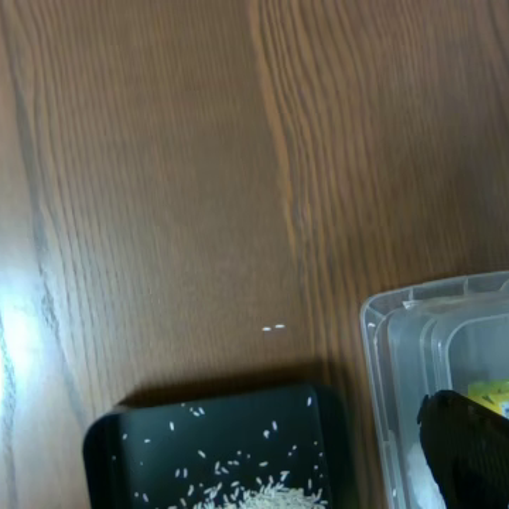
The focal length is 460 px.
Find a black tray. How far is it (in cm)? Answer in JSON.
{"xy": [211, 433], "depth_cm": 36.1}
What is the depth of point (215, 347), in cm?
36.4
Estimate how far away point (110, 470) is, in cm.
35.7
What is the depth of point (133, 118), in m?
0.362
